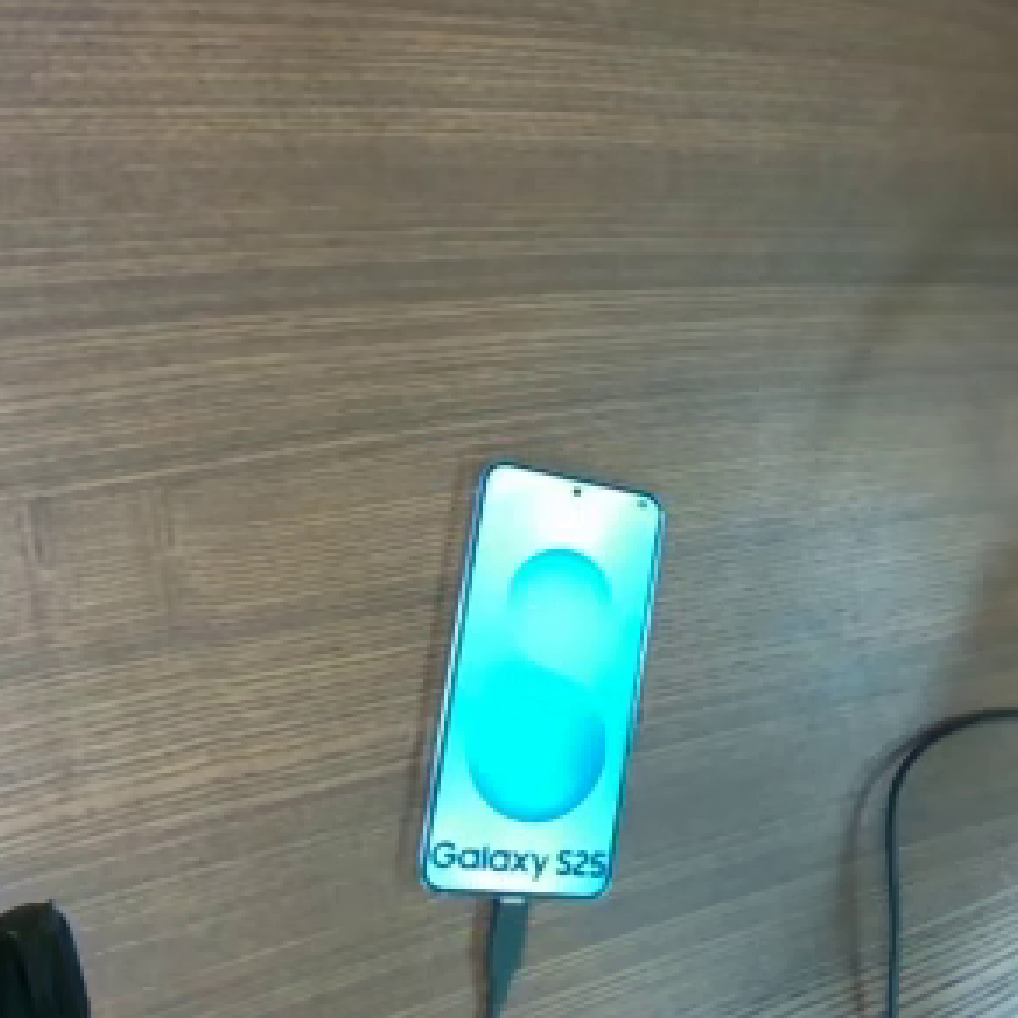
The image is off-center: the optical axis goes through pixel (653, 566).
[request] Give the position of the phone in the camera frame (x forward, y right, z down), in centimeters.
[reply] (39.5, -2.9, -0.9)
